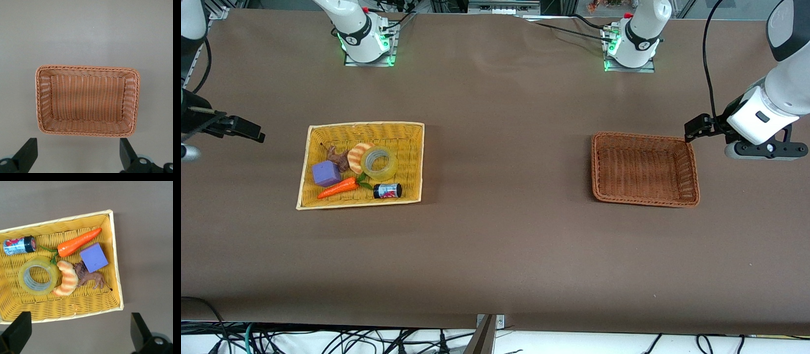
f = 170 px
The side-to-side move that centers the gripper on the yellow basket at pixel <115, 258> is 7.4 cm to the right.
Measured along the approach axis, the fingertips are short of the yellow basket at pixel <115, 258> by 30.4 cm.
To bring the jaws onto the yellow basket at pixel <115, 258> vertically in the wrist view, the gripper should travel 1.4 cm up.
